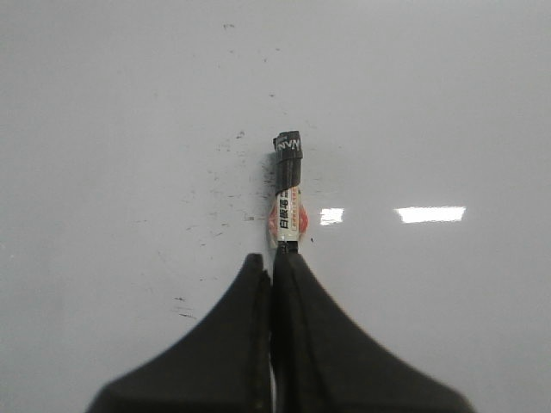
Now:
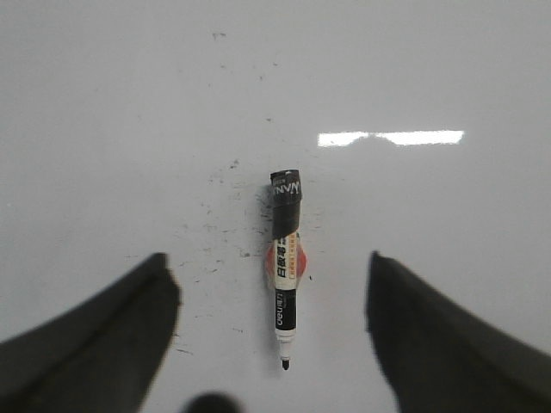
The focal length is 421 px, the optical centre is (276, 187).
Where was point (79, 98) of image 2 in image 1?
[104, 79]
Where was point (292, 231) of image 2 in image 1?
[293, 185]
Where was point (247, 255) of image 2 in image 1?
[251, 218]
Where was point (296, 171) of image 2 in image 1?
[297, 132]
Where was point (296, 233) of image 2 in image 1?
[298, 188]
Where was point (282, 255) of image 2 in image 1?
[285, 208]
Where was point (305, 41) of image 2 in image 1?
[303, 30]
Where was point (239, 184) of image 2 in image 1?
[245, 152]
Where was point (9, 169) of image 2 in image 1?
[36, 141]
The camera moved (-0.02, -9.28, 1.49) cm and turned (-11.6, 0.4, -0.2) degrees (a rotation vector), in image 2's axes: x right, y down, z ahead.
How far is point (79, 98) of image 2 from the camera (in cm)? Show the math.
In image 1: (104, 79)
Lens distortion: small
Without the rotation = (104, 79) rotated by (11.6, -0.4, 0.2) degrees = (88, -19)
Disparity in y = -19 - 98 = -117 px
Pixels from centre = -19 - 187 = -206 px
Depth = (focal length · move down - pixels from centre · move ahead) / disparity = (421 · (-9.28) - (-206) · 1.49) / (-117) = (-3906.88 - (-306.94)) / (-117) = -3599.94 / (-117) = 30.8 cm
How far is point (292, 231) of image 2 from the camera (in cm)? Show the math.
In image 1: (293, 185)
Lens distortion: small
Without the rotation = (293, 185) rotated by (11.6, -0.4, 0.2) degrees = (291, 99)
Disparity in y = 99 - 231 = -132 px
Pixels from centre = 99 - 187 = -88 px
Depth = (focal length · move down - pixels from centre · move ahead) / disparity = (421 · (-9.28) - (-88) · 1.49) / (-132) = (-3906.88 - (-131.12)) / (-132) = -3775.76 / (-132) = 28.6 cm
